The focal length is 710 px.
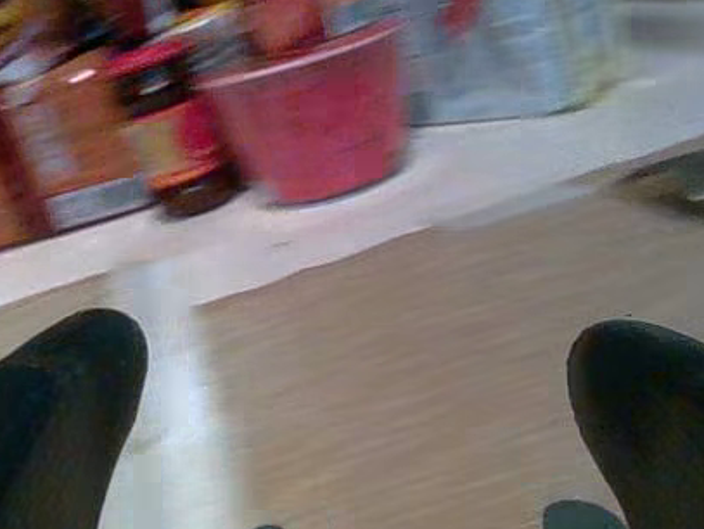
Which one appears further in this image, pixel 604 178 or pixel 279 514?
pixel 604 178

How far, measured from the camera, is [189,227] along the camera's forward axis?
441 mm

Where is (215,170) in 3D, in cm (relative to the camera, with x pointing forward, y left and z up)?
(45.1, 8.9, 6.1)

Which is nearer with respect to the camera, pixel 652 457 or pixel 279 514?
pixel 652 457

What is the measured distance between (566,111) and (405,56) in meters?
0.112

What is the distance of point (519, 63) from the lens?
1.441ft

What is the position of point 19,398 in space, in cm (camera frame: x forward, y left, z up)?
(7.0, 3.5, -1.4)

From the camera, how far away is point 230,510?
0.606 ft

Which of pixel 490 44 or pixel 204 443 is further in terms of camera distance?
pixel 490 44

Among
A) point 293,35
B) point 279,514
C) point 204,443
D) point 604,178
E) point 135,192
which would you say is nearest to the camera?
point 279,514

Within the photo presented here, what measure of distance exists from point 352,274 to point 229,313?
56 mm

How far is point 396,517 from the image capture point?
0.168 meters

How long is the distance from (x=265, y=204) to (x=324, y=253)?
0.376 ft

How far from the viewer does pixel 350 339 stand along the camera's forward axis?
0.255 metres

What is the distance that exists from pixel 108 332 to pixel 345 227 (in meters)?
0.278

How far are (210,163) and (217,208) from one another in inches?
1.19

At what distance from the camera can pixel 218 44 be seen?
467mm

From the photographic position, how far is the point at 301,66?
36.8cm

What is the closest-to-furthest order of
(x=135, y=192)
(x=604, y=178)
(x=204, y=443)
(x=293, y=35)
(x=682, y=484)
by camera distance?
(x=682, y=484) → (x=204, y=443) → (x=604, y=178) → (x=293, y=35) → (x=135, y=192)

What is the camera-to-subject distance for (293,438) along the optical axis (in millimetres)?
208

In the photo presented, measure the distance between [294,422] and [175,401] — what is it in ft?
0.176

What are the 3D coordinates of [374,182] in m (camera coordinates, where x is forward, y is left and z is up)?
(0.413, -0.013, 0.048)

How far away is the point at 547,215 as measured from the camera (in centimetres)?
31.1
